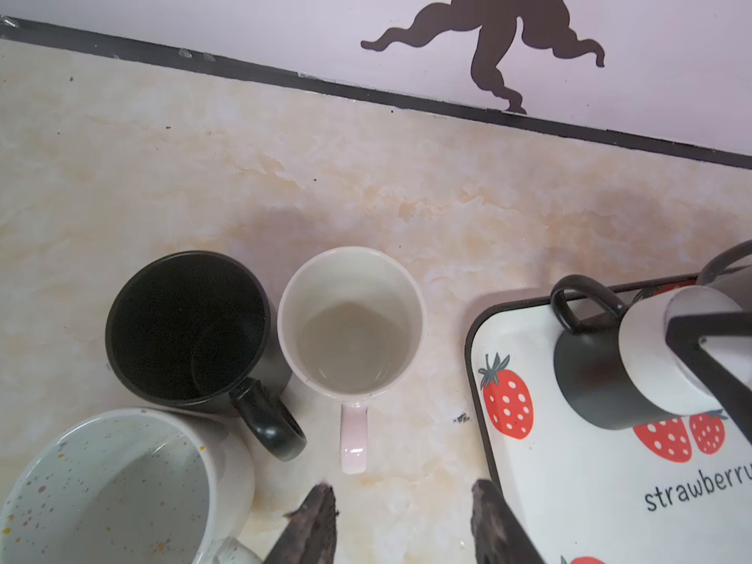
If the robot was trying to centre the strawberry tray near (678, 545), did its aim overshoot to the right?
no
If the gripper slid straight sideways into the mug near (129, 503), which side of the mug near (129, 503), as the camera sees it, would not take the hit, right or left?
left
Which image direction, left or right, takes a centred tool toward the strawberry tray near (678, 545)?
right
